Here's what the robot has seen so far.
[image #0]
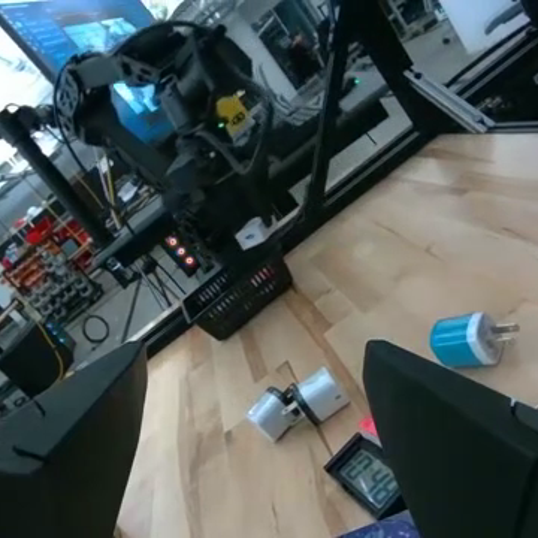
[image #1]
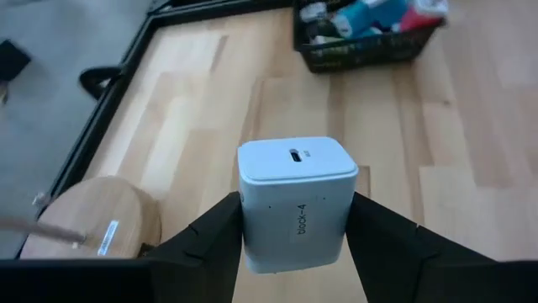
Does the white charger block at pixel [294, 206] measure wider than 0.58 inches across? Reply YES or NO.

YES

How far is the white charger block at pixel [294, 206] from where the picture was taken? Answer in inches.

3.4

